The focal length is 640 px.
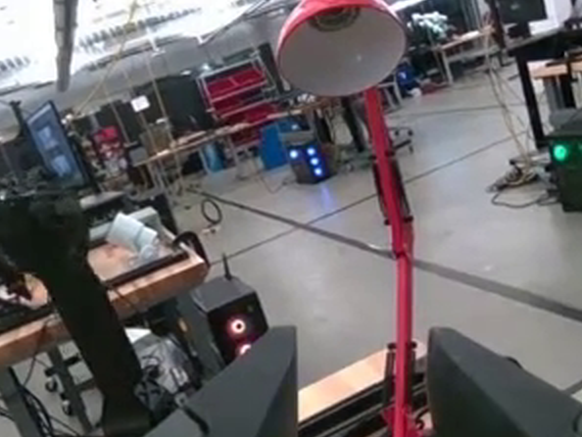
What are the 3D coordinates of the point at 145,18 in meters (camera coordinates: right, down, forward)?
(-1.163, -1.607, 5.240)

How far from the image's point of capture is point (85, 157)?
322.9 centimetres

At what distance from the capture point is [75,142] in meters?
3.17

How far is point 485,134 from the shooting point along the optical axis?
5.55 m

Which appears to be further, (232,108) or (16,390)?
(232,108)

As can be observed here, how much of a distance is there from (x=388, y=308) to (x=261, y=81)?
125.89 inches

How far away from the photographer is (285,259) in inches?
176.14

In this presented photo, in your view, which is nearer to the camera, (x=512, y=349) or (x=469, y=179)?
(x=512, y=349)

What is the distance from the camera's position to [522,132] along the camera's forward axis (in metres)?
5.00

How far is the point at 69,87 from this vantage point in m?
5.13

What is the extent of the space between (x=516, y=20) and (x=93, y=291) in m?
3.60

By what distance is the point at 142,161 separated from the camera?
543.0 cm

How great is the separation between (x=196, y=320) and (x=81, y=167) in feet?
3.76

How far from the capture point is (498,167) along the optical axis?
4835 millimetres

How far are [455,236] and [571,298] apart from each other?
120.0cm

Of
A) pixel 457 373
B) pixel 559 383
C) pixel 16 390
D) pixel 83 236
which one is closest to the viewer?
pixel 457 373

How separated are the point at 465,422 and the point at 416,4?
5670mm

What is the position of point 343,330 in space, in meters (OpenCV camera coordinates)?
(0.264, 0.552, 3.110)

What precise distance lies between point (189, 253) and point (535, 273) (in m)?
1.78

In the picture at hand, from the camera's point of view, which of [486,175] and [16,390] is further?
[486,175]

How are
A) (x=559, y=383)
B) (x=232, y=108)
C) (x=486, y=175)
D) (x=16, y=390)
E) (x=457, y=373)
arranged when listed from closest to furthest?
(x=457, y=373)
(x=16, y=390)
(x=559, y=383)
(x=486, y=175)
(x=232, y=108)

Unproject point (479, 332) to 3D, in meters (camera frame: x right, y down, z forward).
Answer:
(0.800, 0.483, 2.651)

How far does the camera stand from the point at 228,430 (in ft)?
0.22
